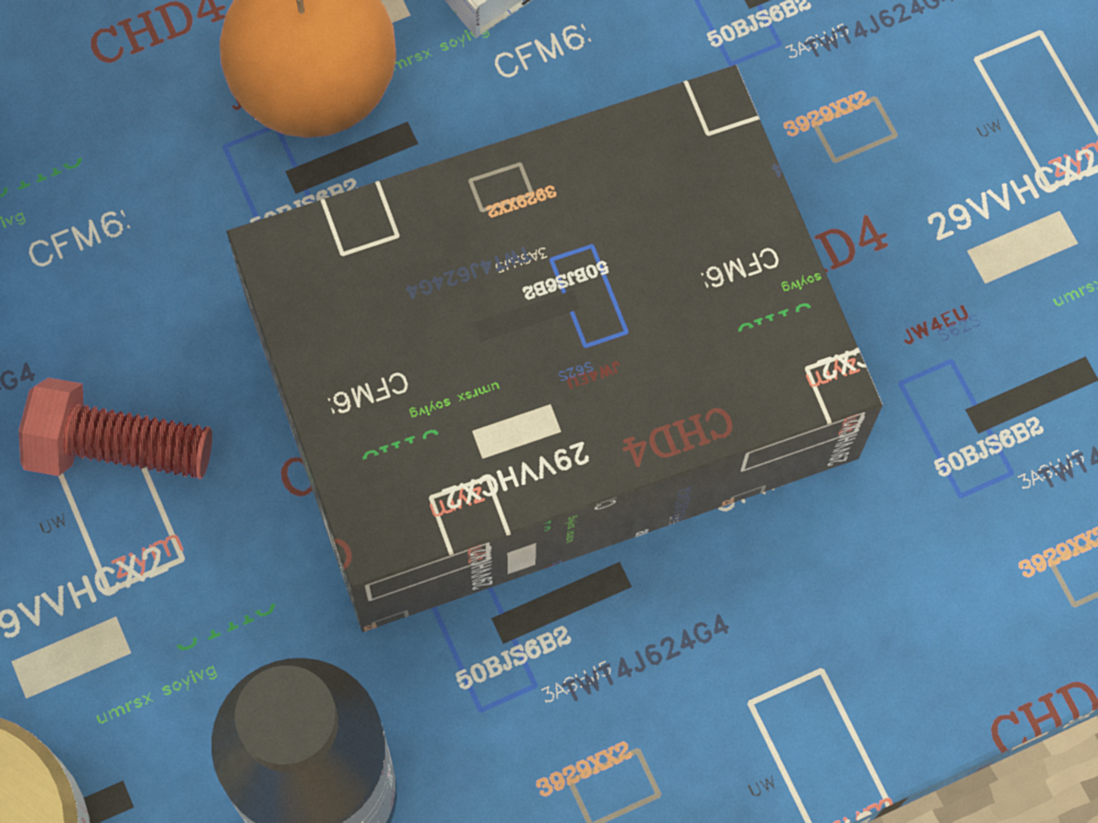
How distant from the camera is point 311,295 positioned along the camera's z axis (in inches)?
33.47

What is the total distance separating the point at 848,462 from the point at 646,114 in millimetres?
149

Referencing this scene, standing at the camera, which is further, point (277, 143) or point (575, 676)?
point (277, 143)

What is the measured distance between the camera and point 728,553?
88.8 centimetres

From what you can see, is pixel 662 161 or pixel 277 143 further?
pixel 277 143

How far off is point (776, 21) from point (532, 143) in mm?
142

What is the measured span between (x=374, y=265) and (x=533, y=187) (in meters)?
0.064

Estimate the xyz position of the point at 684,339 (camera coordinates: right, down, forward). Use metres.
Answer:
(0.047, -0.025, 0.847)

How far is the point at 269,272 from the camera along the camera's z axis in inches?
33.57

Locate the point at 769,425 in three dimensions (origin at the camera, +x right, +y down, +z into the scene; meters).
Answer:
(0.076, 0.005, 0.837)

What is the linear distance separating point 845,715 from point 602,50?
27.8 centimetres

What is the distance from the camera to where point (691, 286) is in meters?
0.853

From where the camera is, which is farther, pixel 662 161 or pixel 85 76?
pixel 85 76

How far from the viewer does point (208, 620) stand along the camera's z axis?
2.879ft

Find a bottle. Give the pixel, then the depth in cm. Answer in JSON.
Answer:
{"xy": [303, 747], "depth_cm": 72.2}

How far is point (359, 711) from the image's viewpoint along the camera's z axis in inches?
29.84

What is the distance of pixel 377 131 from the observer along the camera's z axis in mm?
940

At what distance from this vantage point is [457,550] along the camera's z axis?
821 mm
